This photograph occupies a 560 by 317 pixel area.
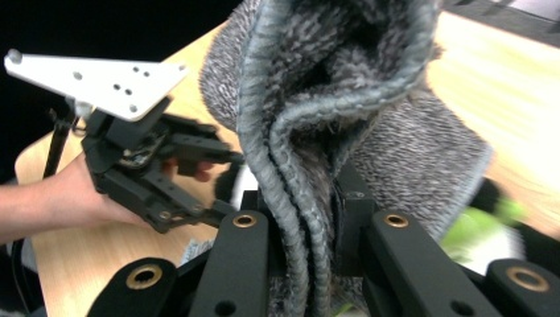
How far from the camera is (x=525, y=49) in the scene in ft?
1.107

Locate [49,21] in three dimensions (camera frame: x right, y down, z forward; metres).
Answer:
(-0.416, -0.247, 0.517)

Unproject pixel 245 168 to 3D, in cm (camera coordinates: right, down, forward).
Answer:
(-2.9, 0.9, 24.7)

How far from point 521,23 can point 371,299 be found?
1.716m

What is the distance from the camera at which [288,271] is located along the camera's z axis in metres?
0.079

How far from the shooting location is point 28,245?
0.344m

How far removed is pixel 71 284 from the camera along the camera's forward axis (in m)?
0.291

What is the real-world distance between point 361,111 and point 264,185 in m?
0.029

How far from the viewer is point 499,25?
1282 mm

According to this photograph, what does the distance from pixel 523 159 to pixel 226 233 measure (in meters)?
0.314

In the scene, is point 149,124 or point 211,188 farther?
point 211,188

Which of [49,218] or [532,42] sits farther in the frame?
[532,42]

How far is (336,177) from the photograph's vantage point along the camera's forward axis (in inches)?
3.37

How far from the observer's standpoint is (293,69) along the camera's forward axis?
0.066 metres

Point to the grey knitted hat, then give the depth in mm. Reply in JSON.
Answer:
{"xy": [344, 99], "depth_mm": 64}

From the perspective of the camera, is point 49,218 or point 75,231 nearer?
point 49,218

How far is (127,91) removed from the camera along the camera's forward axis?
0.567 ft

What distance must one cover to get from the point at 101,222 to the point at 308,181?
234 millimetres
